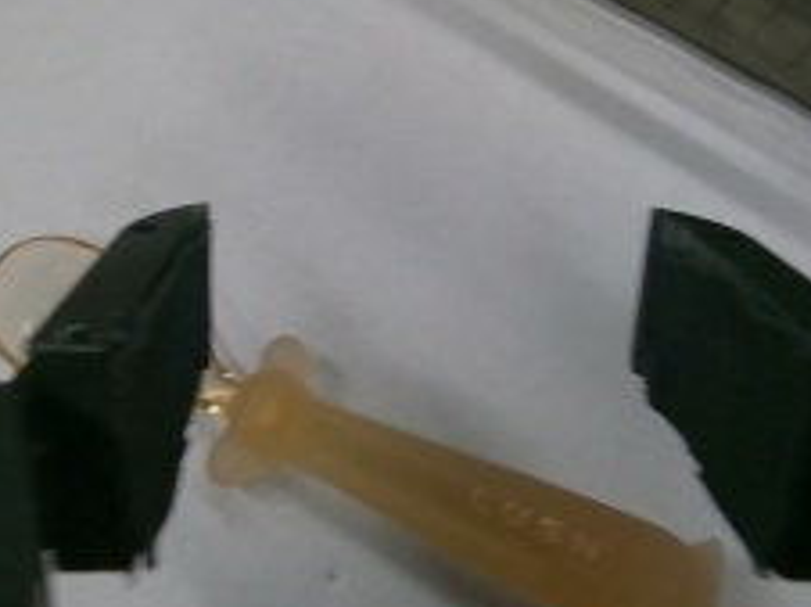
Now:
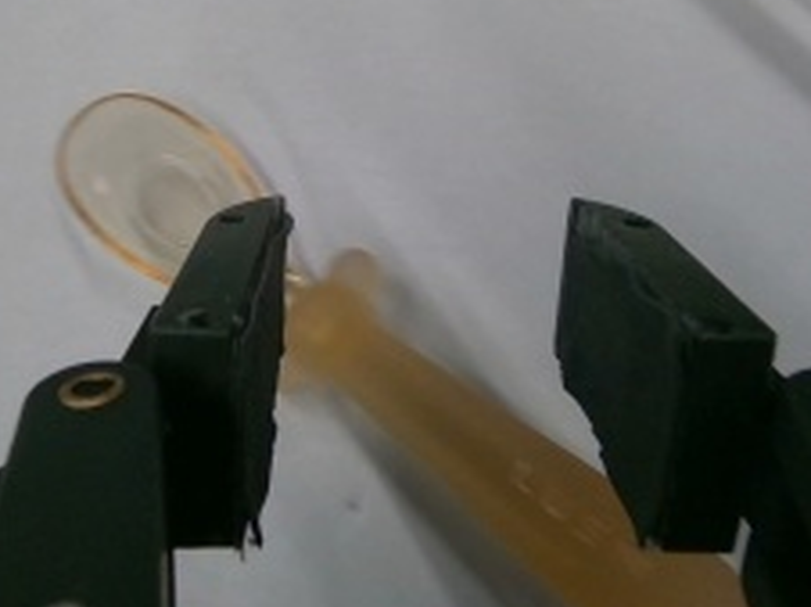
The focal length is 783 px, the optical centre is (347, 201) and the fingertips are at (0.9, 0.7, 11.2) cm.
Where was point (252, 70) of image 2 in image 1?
[151, 195]
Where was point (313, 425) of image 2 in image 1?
[278, 511]
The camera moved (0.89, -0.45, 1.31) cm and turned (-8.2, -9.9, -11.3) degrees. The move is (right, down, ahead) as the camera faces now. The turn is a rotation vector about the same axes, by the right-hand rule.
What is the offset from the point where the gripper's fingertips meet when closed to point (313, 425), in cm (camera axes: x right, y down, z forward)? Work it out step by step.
Match in image 1: (278, 511)
Lens distortion: small
Corrected for the turn = (278, 511) rotated by (8.2, 9.9, 11.3) degrees = (367, 381)
Disparity in x = 367 − 313 = 54 px
Pixels from centre = 367 − 347 = 20 px
Depth = (focal length × move right − pixels from centre × move ahead) / disparity = (783 × 0.89 − 20 × 1.31) / 54 = (696.87 − 26.2) / 54 = 670.67 / 54 = 12.4 cm
Right of the camera = (x − centre x) × depth / focal length = (313 − 347) × 12.4 / 783 = -0.5 cm
Down from the camera = (y − centre y) × depth / focal length = (425 − 201) × 12.4 / 783 = 3.5 cm
Offset = (right, down, depth) − fingertips = (-0.5, 3.5, 12.4) − (0.9, 0.7, 11.2) = (-1.4, 2.8, 1.2) cm
Between the fingers? no
